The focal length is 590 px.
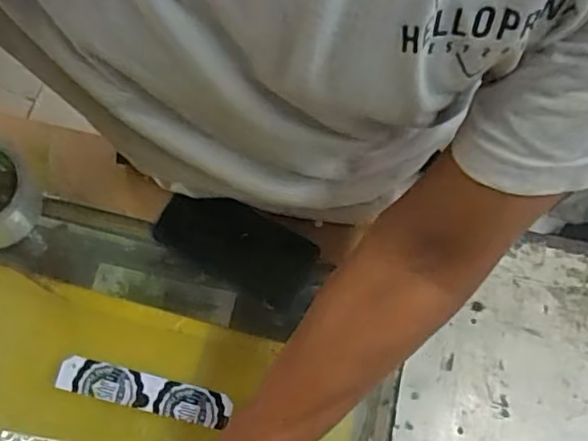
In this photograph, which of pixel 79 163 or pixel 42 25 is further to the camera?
pixel 79 163

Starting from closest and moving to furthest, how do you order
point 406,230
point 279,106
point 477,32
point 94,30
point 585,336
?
1. point 477,32
2. point 94,30
3. point 279,106
4. point 406,230
5. point 585,336

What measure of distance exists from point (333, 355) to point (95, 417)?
260 mm

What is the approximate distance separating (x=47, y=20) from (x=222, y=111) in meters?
0.100

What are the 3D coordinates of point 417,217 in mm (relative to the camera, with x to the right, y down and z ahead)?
(75, 1, 384)

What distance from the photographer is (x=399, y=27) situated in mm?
253

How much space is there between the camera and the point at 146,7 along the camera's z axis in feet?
0.877

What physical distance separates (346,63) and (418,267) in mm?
154

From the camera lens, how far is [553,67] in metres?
0.277

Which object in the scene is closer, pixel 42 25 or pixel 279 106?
pixel 42 25

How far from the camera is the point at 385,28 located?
10.02 inches

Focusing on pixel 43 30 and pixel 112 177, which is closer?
pixel 43 30

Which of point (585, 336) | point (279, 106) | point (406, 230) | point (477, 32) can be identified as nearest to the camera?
point (477, 32)

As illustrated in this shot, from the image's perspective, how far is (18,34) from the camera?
32.3 cm

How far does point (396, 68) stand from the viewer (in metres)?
0.268

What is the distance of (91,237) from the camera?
0.561 metres

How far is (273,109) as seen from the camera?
0.337 metres

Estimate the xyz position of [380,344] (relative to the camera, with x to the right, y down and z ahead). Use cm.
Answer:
(5.6, 8.3, 38.8)

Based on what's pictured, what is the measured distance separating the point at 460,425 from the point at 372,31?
39.0 centimetres

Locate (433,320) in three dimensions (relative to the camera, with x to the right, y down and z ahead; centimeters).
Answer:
(8.6, 6.5, 37.7)

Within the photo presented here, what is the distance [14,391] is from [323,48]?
0.431 metres

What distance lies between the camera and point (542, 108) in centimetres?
29.0

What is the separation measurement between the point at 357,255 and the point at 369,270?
0.045ft
